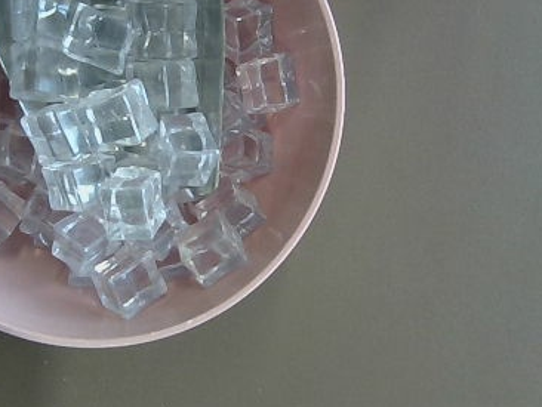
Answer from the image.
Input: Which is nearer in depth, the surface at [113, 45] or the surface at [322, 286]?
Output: surface at [113, 45]
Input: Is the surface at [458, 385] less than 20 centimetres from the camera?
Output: no
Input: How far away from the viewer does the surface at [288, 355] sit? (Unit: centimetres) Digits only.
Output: 38.3
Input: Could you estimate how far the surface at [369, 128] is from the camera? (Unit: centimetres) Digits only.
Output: 37.4
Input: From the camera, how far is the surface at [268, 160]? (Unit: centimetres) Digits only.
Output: 32.6
